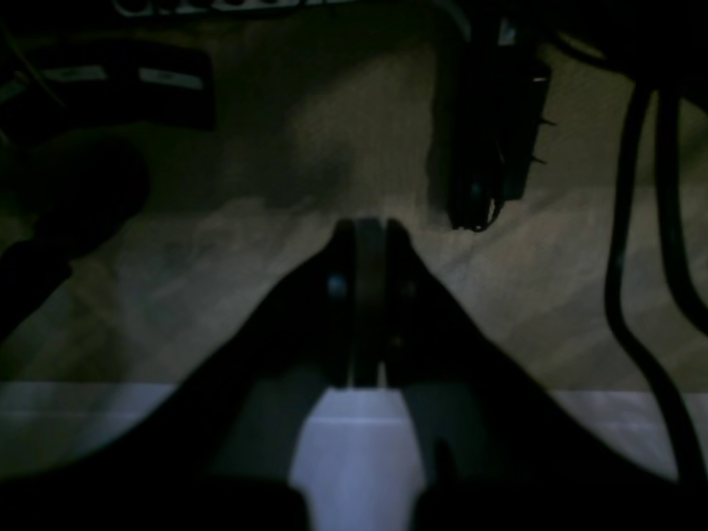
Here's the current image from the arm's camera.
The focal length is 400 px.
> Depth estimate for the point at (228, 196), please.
18.3 in.
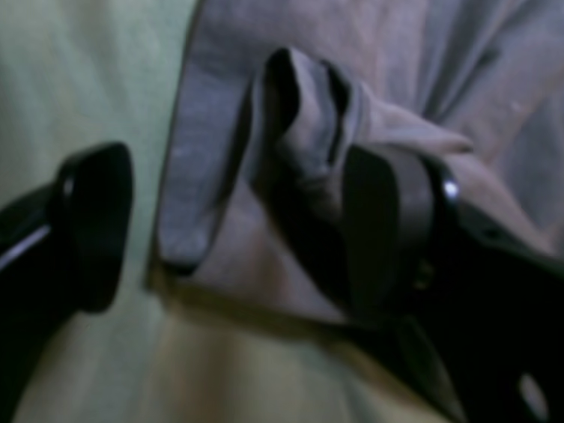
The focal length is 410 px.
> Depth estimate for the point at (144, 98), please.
6.2 in.
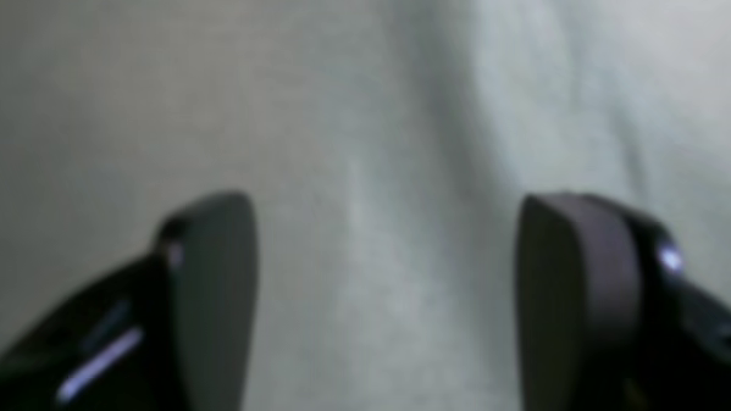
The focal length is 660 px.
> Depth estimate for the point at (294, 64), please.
8.5 in.
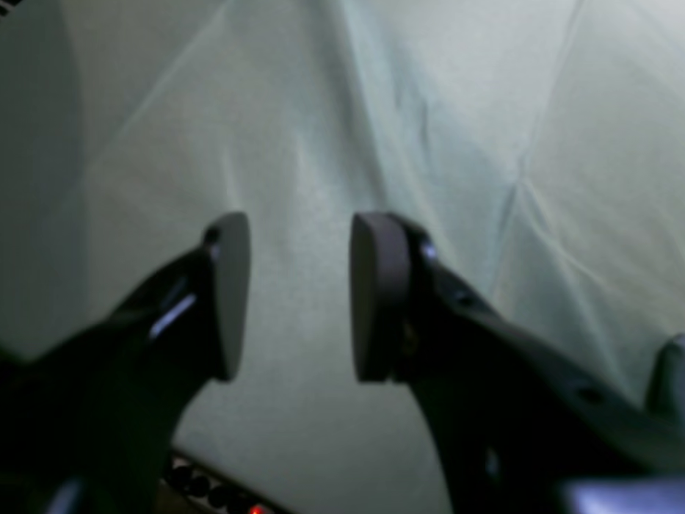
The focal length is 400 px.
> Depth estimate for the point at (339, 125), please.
10.7 in.
